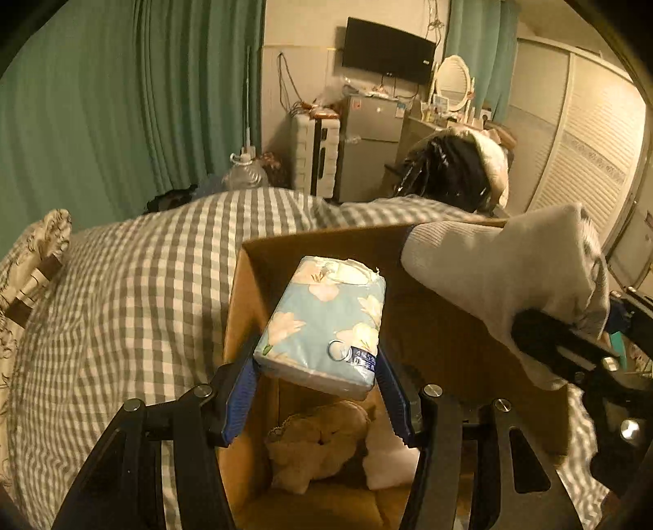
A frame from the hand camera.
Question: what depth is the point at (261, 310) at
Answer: Approx. 181 mm.

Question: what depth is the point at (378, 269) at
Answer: Approx. 186 mm.

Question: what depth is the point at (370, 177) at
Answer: Approx. 1630 mm.

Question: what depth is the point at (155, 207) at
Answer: Approx. 1537 mm.

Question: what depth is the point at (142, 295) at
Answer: Approx. 191 mm.

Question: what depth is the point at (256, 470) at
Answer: Approx. 124 mm.

